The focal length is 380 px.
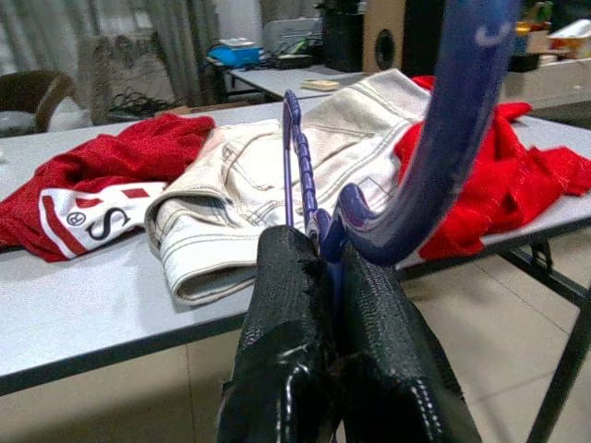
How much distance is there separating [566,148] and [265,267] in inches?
17.33

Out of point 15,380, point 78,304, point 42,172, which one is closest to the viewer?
point 15,380

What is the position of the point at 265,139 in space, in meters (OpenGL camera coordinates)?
(-0.038, 0.101, -0.464)

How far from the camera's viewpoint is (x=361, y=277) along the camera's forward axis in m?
0.070

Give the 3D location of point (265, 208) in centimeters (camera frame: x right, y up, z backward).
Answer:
(-2.6, 1.1, -32.2)

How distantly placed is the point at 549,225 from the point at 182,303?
0.299 meters

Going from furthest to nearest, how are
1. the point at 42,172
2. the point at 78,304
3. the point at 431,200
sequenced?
the point at 42,172 > the point at 78,304 > the point at 431,200

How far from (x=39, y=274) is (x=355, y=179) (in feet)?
0.922

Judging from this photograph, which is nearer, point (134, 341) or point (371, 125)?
point (134, 341)

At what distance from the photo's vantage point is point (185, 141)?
478 millimetres

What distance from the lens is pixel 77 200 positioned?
0.326 metres

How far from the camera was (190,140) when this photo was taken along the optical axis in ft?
1.588

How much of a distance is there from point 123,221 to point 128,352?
0.145 meters

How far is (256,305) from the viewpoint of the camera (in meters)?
0.066

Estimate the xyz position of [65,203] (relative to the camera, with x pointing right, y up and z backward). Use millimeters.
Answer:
(-197, 15, -316)

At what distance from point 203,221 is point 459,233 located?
0.185 m

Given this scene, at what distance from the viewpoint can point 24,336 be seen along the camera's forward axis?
23.9cm

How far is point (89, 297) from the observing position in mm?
269

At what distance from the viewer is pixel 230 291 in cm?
24.8

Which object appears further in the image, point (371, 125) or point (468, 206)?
point (371, 125)

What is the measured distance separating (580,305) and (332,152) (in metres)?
0.475

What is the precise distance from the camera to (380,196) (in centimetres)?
33.8

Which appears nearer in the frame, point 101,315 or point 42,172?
point 101,315
